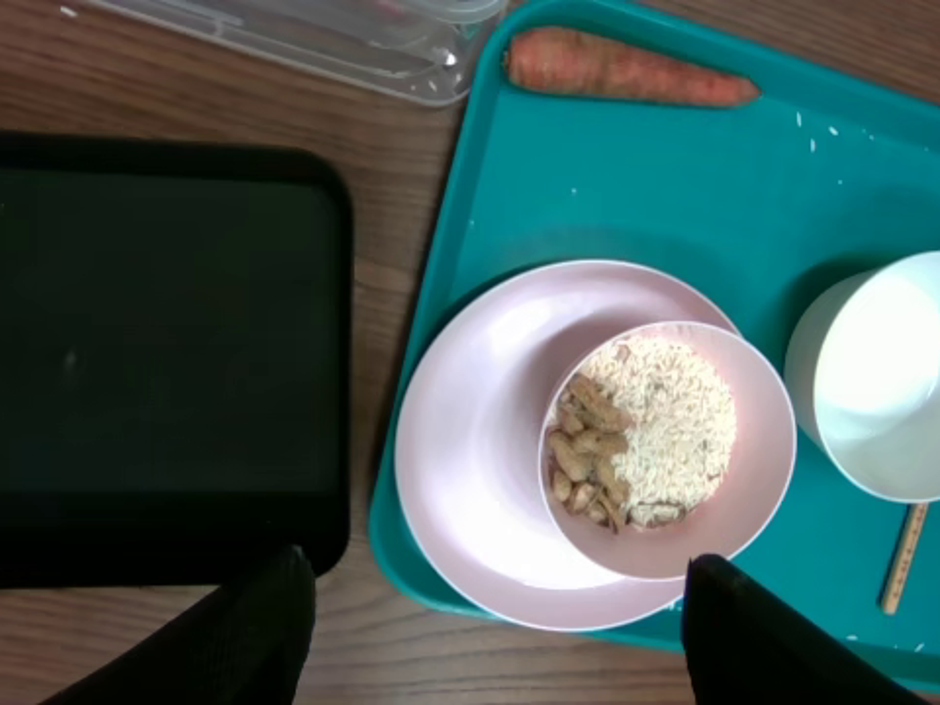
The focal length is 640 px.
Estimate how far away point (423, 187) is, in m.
0.301
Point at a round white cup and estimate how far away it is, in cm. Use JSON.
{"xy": [915, 371], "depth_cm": 33.9}
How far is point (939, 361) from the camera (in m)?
0.336
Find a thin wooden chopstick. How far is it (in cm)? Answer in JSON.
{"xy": [901, 564], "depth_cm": 35.8}
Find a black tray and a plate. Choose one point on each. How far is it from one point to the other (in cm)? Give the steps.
Black tray: at (114, 275), depth: about 28.7 cm
Plate: at (519, 335), depth: about 30.3 cm
Offset across the image: about 18.7 cm
Depth offset = 30.3 - 28.7 = 1.6 cm
Straight-line distance = sqrt(offset across the image^2 + depth offset^2) = sqrt(18.7^2 + 1.6^2) = 18.8 cm
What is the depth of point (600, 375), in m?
0.304
